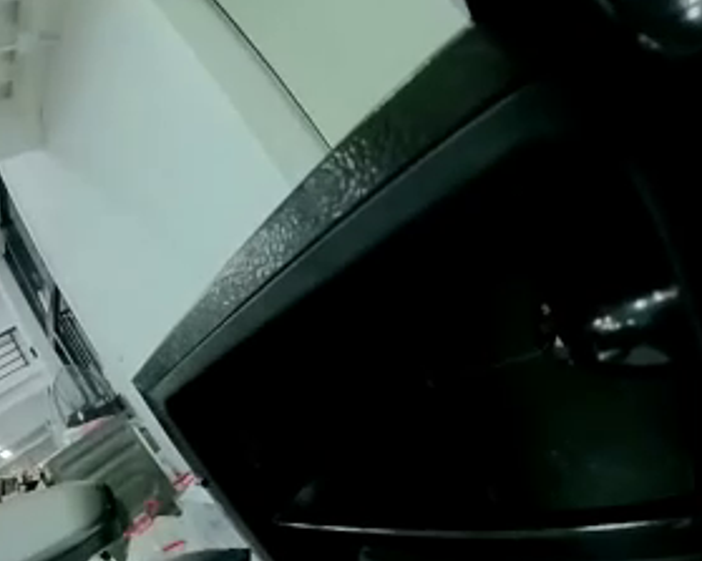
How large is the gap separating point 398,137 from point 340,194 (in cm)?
2.6

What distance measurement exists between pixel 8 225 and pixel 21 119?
3905 mm

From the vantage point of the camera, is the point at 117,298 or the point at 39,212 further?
the point at 39,212

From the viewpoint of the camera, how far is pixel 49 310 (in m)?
3.754

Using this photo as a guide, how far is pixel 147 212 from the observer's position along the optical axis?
1350 mm

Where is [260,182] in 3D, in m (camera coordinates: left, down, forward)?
(0.231, -0.261, 0.979)

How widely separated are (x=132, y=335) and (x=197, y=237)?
3.475 ft

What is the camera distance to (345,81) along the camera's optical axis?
973mm

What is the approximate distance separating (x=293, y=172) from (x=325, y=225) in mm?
871

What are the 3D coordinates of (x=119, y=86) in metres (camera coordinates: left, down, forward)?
(0.794, -0.732, 1.178)

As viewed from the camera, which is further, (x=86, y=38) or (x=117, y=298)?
(x=117, y=298)

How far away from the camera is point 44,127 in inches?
65.49

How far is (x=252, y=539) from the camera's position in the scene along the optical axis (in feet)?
0.853

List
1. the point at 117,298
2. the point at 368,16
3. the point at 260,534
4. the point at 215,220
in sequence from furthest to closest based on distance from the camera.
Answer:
1. the point at 117,298
2. the point at 215,220
3. the point at 368,16
4. the point at 260,534

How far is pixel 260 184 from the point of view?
98.2cm

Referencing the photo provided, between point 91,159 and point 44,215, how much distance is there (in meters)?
1.095

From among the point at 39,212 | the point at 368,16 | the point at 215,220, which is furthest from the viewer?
the point at 39,212

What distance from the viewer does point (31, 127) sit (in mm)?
1636

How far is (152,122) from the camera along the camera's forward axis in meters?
1.143

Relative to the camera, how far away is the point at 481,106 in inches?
3.70

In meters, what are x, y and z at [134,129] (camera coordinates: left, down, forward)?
(0.746, -0.568, 1.215)

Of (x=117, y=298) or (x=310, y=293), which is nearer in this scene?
(x=310, y=293)

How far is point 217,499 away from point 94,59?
1663mm
